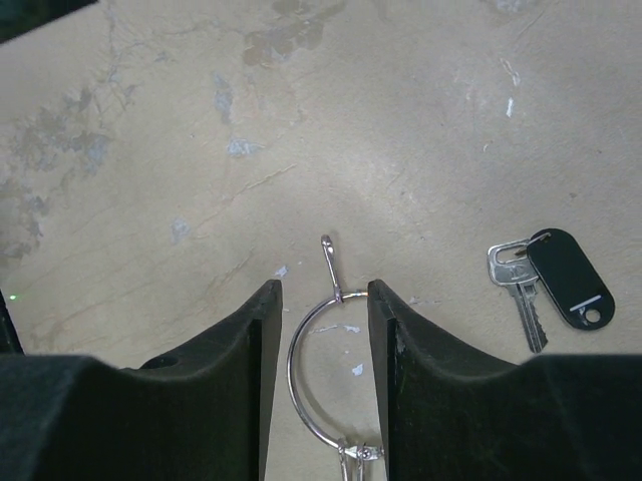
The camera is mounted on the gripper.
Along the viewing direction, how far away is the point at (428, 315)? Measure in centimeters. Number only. 20.2
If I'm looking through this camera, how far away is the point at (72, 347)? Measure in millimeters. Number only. 296
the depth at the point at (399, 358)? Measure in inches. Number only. 3.3
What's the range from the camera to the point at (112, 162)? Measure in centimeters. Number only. 30.0
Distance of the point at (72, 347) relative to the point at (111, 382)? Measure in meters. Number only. 0.316
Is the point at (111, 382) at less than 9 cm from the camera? yes
